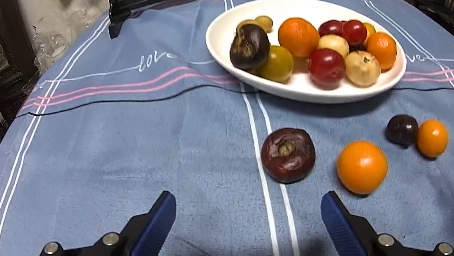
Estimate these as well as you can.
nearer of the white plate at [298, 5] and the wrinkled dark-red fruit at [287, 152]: the wrinkled dark-red fruit
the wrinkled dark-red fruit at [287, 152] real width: 4.0 cm
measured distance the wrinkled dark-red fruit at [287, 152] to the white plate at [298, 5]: 29.2 cm
